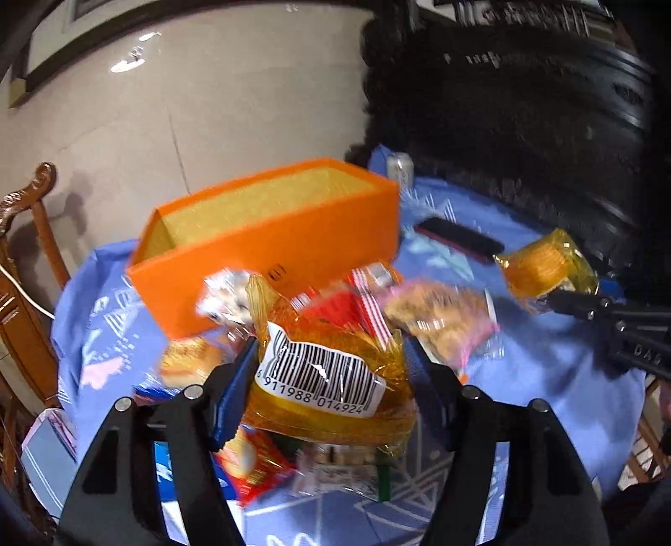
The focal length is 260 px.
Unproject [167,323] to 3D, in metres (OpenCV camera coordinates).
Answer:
(-0.195, 0.056, 0.258)

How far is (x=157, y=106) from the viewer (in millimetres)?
367

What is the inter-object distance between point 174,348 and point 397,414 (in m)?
0.229

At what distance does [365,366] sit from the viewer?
0.099 meters

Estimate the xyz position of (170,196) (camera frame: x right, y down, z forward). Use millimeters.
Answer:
(-375, -184, 493)

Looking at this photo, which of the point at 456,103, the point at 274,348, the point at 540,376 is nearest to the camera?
the point at 274,348

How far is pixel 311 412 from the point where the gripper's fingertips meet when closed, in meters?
0.044

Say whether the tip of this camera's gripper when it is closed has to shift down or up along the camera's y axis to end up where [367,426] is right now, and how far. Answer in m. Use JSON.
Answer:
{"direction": "down", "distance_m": 0.031}

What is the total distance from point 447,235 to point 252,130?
47.7cm

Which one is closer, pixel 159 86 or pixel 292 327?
pixel 292 327

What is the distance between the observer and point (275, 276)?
294mm

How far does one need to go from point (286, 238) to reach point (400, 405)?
21.1 cm

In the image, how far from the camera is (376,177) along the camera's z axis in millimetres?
345

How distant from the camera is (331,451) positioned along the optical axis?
0.161 meters

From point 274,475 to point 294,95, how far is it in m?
0.676

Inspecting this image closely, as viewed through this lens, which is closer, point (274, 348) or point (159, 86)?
point (274, 348)

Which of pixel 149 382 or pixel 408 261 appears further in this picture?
pixel 408 261

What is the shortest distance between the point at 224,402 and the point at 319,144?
657 mm

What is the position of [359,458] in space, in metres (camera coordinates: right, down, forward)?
(0.021, 0.137, 0.159)

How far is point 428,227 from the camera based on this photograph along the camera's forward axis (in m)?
0.437

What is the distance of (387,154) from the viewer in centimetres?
57.5

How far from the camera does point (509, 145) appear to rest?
379 mm

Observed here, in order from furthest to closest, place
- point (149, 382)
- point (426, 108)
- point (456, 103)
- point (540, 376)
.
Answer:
point (426, 108), point (456, 103), point (149, 382), point (540, 376)

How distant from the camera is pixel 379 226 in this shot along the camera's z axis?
32.4cm

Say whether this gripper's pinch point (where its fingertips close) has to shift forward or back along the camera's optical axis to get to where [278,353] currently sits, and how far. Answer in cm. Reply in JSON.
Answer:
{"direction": "back", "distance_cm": 3.8}

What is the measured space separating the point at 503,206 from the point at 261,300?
518 millimetres

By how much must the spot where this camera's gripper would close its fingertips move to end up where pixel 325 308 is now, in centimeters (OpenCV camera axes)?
(-0.5, -0.9, 7.7)
